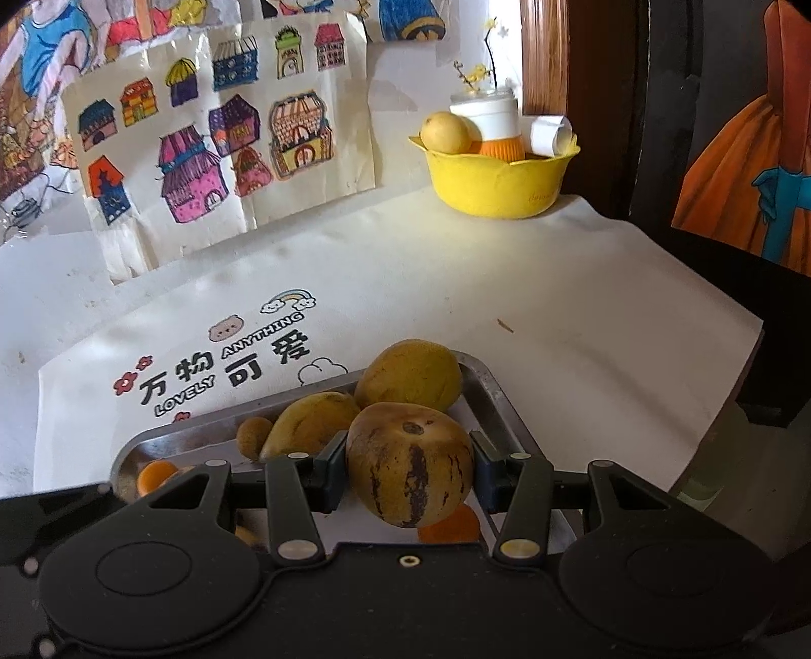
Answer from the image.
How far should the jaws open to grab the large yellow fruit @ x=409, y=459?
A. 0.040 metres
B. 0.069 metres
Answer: A. 0.040 metres
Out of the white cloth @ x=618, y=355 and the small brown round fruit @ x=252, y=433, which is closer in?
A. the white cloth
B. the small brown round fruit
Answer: B. the small brown round fruit
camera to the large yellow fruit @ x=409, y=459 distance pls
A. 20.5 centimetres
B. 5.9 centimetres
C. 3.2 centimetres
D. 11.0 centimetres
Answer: D. 11.0 centimetres
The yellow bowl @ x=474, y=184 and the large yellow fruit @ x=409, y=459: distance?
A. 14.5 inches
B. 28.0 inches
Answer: A. 14.5 inches
